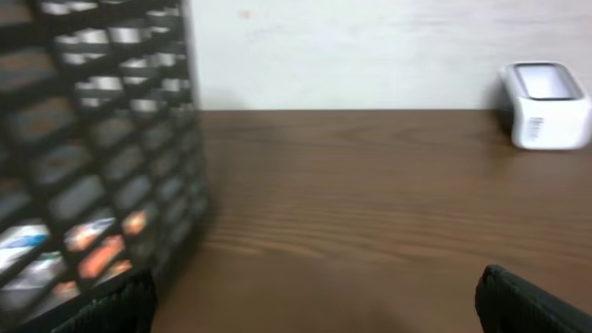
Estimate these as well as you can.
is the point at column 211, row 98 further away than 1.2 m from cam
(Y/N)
N
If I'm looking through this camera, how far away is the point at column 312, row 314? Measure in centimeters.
~27.4 cm
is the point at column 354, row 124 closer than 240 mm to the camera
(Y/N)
N
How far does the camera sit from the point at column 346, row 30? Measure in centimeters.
~54.9 cm
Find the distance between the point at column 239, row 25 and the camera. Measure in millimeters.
~577 mm
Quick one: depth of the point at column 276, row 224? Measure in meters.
~0.369 m
